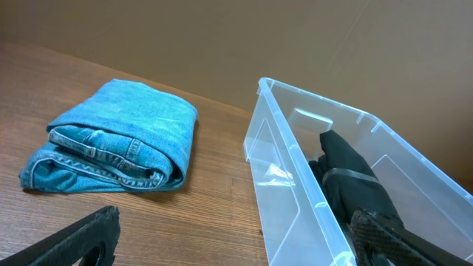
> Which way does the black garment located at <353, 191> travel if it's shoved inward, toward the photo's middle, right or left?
left
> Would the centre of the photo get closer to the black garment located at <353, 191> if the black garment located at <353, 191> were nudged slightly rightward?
no
